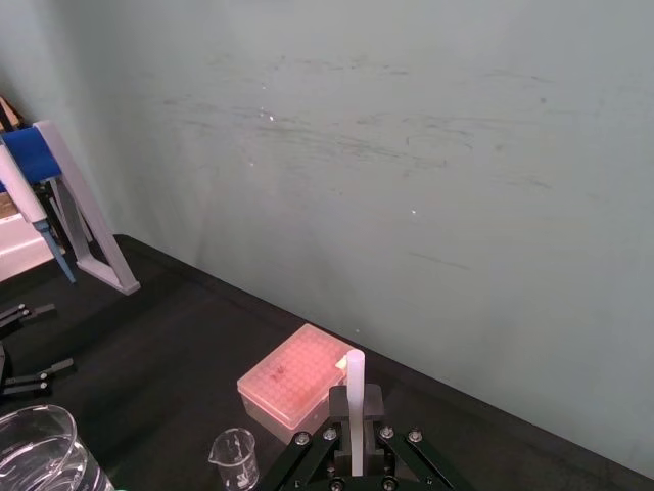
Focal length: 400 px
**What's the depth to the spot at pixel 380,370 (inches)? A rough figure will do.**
Approximately 20 inches.

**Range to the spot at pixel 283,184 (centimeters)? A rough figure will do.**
Approximately 89 centimeters.

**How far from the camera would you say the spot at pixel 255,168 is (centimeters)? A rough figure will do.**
Approximately 92 centimeters.

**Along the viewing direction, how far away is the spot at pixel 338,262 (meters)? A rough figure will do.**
Approximately 0.90 meters.

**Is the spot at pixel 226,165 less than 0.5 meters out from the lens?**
Nope.

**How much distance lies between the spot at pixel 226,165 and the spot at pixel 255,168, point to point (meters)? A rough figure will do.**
Approximately 0.11 meters.

